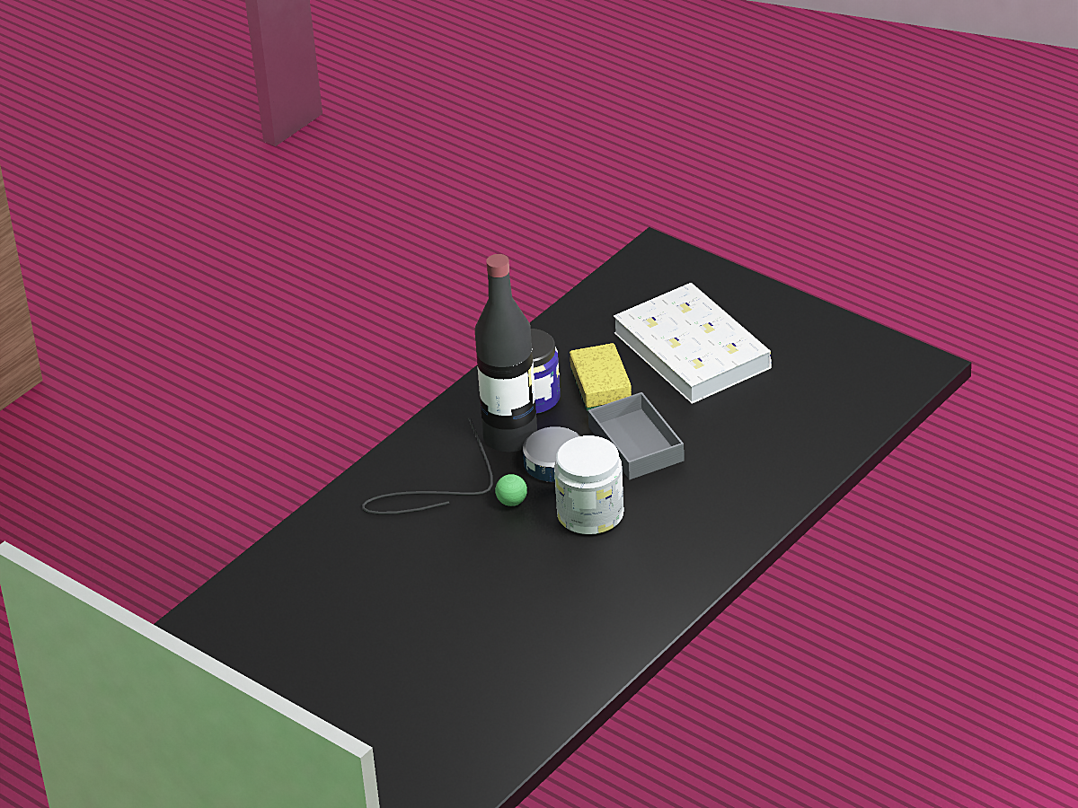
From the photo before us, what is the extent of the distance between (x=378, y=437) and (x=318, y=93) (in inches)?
43.35

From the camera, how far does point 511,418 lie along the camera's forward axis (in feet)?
13.70

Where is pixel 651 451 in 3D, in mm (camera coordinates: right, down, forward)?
(155, 65, 4193)

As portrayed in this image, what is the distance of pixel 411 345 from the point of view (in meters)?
5.91

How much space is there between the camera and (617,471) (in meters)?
4.03

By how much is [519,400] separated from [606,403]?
0.16 m

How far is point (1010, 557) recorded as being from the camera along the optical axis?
5.35 metres

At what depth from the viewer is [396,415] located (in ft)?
18.85

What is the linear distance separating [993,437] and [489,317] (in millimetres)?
1776

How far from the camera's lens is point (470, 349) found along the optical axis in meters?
5.89

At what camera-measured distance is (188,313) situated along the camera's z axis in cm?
602.5

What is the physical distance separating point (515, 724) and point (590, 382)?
64.1 centimetres

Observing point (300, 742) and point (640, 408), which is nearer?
point (300, 742)

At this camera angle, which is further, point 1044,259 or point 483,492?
point 1044,259

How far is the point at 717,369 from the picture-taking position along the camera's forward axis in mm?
4279

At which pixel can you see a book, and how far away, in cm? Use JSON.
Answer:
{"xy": [692, 342], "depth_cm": 432.9}

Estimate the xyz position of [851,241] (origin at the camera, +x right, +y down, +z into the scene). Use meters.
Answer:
(0.625, -0.324, 6.099)

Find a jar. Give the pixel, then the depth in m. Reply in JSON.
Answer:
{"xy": [588, 485], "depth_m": 4.012}

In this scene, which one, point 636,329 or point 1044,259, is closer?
point 636,329
